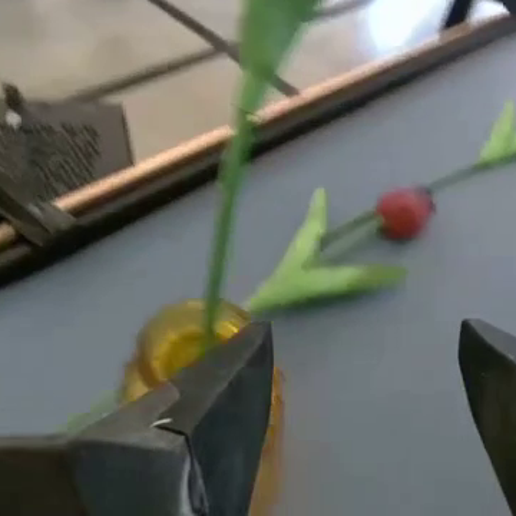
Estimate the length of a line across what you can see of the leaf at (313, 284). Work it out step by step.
Real span ≈ 9.4 cm
Edges: (253, 295), (403, 268)
Apparent span = √((403 − 253)² + (295 − 268)²) = 152 px
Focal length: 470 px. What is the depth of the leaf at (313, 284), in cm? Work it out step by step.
Depth = focal length × real span / apparent span = 470 × 9.4 / 152 = 29.1 cm
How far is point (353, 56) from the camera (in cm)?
214.2
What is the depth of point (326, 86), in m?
0.416
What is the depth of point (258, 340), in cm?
9.2
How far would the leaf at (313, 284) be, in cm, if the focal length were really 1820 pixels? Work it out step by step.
Depth = focal length × real span / apparent span = 1820 × 9.4 / 152 = 112.6 cm
